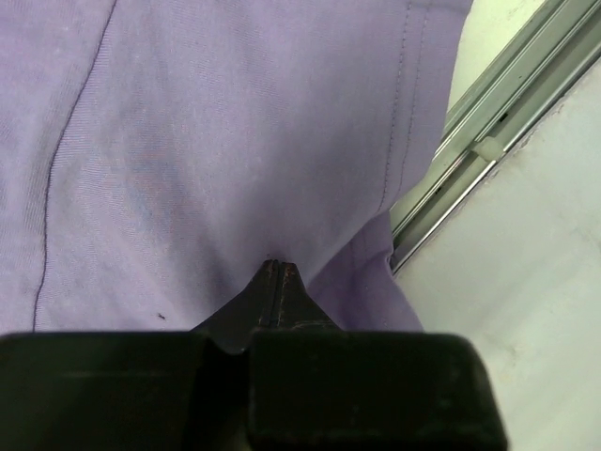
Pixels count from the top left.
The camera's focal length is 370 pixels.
<question>Range to the spot at (115, 310)?
[A] 7 centimeters
[B] 4 centimeters
[C] 15 centimeters</question>
<answer>[C]</answer>
<question>Distance from camera: which is greater, the metal rail near (487, 141) or the spot at (533, 311)?
[A] the spot at (533, 311)
[B] the metal rail near (487, 141)</question>
<answer>[A]</answer>
<question>Give me the depth of the spot at (454, 195).
[A] 15 centimeters
[B] 7 centimeters</question>
<answer>[A]</answer>
<question>Need the farther of the spot at (239, 309) and the spot at (538, 188) from the camera.
[A] the spot at (538, 188)
[B] the spot at (239, 309)</question>
<answer>[A]</answer>
